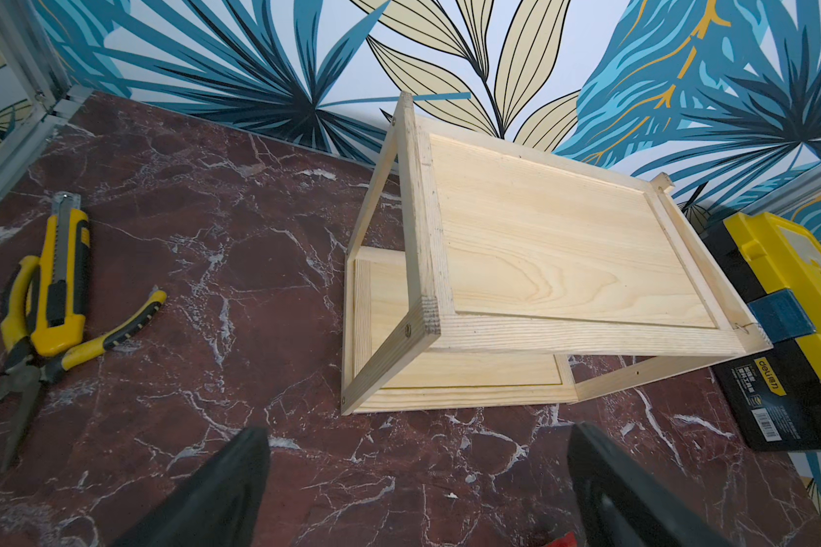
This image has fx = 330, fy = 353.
Best lateral move for the gripper to line up with the yellow utility knife near (63, 260): left.
For the yellow-handled pliers near (28, 376) to be centred across the width of the image, it must move to the right.
the on-screen vertical direction for getting the yellow-handled pliers near (28, 376) to the yellow utility knife near (63, 260) is up
